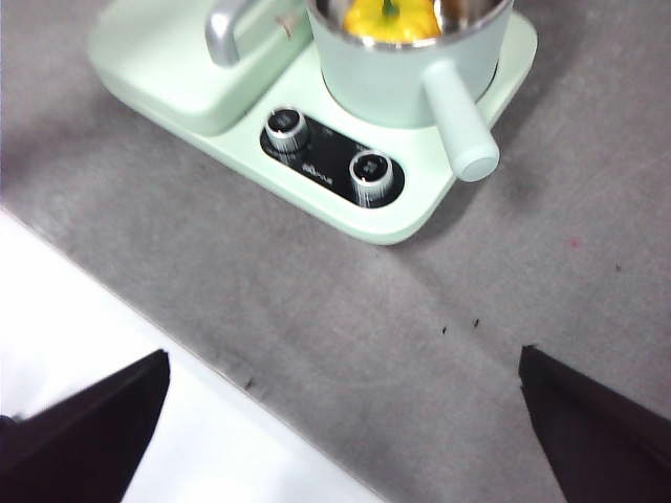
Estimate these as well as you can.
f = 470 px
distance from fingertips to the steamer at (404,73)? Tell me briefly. 26.6 centimetres, roughly.
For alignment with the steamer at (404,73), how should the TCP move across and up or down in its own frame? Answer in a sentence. The gripper should go 4.2 centimetres right and 6.7 centimetres up.
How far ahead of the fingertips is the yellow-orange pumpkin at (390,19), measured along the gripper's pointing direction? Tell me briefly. About 30.9 centimetres, forward only.
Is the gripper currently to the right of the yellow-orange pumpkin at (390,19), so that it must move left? no
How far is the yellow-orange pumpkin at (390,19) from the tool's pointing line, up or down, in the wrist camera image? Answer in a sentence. Move 10.6 centimetres up.
